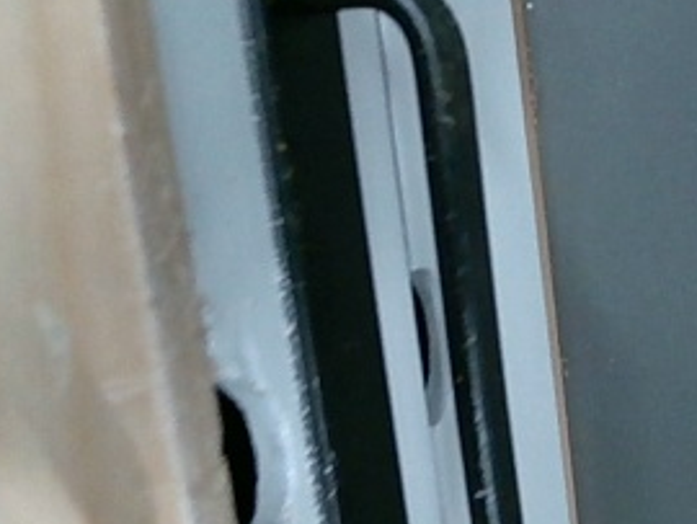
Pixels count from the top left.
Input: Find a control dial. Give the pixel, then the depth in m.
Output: I don't see any control dial in this image.
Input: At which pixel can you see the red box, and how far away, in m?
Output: I don't see a red box.
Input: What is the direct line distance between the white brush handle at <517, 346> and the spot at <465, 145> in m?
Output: This image doesn't seem to have a white brush handle in it.
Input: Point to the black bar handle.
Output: <455, 287>
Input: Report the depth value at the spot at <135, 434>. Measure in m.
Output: 0.165 metres
